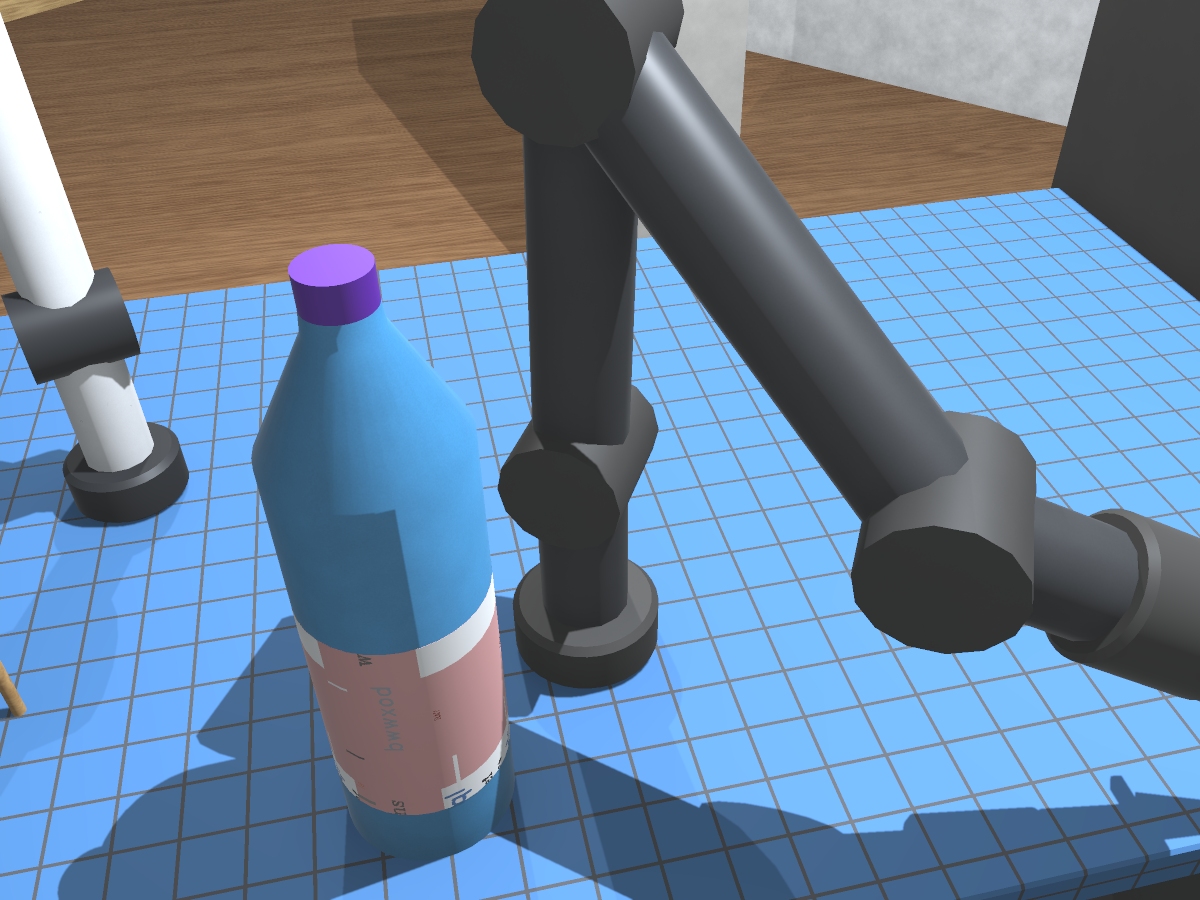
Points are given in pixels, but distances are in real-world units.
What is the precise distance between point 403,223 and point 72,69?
5.302 ft

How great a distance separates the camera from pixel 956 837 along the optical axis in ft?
1.810

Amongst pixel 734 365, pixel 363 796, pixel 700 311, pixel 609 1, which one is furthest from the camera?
pixel 700 311

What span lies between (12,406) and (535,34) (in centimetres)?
63.3

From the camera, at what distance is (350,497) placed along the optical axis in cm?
39.9

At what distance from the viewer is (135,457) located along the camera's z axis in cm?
73.4

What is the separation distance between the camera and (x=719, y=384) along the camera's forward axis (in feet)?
2.811

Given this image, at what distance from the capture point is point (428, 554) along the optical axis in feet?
1.394

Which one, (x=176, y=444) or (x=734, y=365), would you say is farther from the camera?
(x=734, y=365)

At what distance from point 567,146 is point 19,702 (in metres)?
0.449

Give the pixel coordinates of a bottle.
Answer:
[387,566]

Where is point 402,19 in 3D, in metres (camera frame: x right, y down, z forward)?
(-0.686, -1.496, 3.816)

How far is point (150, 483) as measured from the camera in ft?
2.401

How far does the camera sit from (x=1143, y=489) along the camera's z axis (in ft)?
2.471

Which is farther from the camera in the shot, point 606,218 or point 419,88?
point 419,88

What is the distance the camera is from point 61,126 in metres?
3.131

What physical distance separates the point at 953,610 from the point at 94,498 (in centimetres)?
56.4

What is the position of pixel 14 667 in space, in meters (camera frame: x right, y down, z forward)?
(-0.345, 0.128, 0.647)
